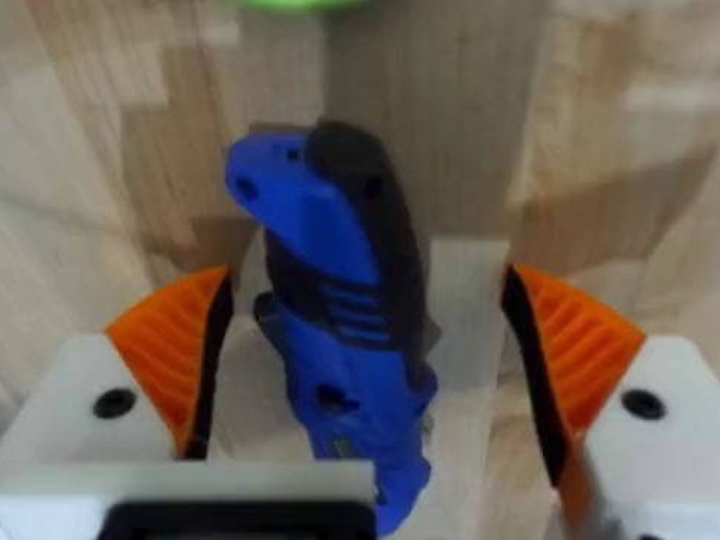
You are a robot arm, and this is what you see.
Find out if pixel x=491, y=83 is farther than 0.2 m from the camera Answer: No.
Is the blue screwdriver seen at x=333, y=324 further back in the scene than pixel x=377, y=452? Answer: No.
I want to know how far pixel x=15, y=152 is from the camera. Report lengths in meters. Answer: About 0.177 m.
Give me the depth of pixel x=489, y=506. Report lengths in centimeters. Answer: About 32.3 cm.
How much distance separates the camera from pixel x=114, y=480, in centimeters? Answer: About 10.2 cm.
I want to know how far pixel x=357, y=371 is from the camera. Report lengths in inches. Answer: About 7.6 in.
